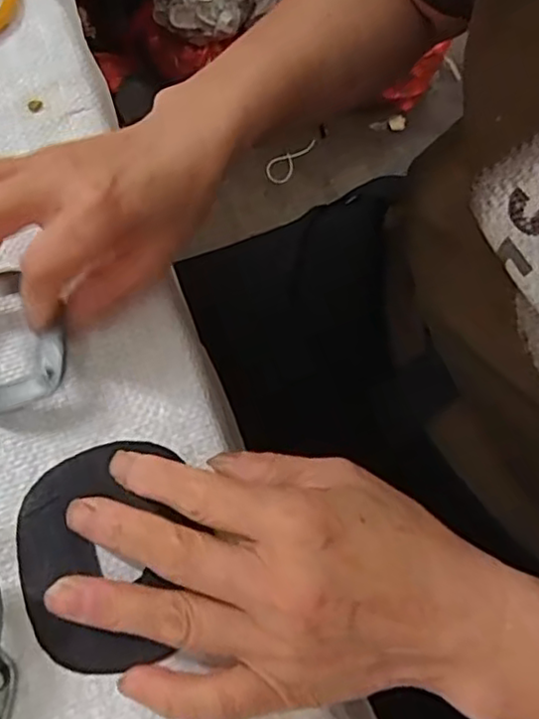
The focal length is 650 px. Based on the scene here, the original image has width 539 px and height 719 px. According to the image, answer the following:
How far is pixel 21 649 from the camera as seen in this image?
0.852 ft

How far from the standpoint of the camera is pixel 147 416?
294mm

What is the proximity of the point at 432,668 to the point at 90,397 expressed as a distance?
16.6cm

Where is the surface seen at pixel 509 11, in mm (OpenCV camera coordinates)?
(95, -138, 249)

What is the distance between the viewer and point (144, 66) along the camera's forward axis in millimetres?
1219

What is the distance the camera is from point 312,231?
46.3 centimetres

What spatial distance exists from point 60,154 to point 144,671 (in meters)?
0.198

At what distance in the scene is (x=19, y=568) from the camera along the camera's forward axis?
269mm

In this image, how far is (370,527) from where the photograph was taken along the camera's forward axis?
0.815ft

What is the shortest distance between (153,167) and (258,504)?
0.455ft

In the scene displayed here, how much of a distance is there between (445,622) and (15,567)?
6.43 inches

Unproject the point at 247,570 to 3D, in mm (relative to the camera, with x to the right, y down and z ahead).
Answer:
(-9, 71, 239)

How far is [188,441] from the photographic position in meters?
0.294

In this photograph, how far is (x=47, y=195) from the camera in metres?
0.243

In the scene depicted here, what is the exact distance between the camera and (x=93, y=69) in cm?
36.5

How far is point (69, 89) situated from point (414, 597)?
12.01 inches

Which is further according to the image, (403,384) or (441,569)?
(403,384)

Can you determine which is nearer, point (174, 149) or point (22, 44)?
point (174, 149)

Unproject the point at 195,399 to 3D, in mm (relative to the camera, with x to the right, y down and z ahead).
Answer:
(-35, 17, 301)

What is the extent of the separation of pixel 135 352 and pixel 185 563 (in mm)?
103

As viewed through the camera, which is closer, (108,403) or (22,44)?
(108,403)

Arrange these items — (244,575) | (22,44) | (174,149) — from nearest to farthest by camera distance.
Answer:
(244,575) < (174,149) < (22,44)

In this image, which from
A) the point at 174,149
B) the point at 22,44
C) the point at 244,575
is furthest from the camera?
the point at 22,44
